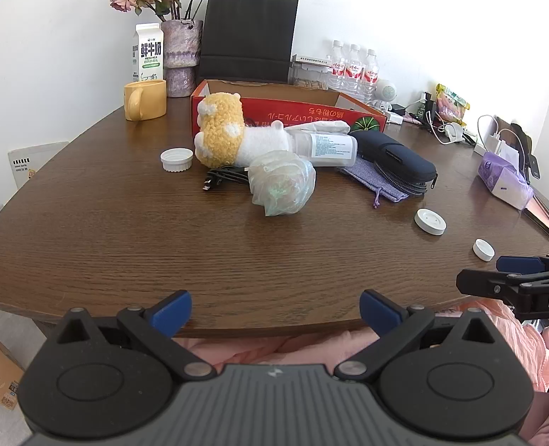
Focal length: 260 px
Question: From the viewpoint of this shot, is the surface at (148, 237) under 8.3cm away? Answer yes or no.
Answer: no

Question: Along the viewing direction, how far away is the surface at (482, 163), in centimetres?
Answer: 47.1

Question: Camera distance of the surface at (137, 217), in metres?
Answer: 0.226

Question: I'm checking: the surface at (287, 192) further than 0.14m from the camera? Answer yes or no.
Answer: yes

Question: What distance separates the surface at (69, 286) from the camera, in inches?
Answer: 6.0

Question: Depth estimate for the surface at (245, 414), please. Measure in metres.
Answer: 0.044

